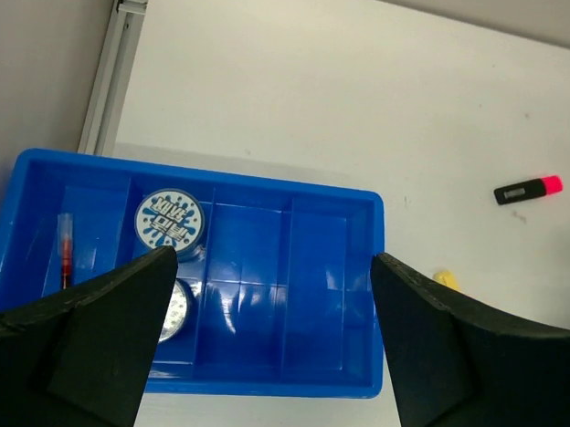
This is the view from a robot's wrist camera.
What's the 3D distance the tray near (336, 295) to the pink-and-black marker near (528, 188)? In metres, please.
0.319 m

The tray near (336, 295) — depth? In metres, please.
0.422 m

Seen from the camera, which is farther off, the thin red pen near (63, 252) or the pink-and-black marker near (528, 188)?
the pink-and-black marker

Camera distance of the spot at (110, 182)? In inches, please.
14.5 in

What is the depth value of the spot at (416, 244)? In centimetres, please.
45.9 cm

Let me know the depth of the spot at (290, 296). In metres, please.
0.410 m

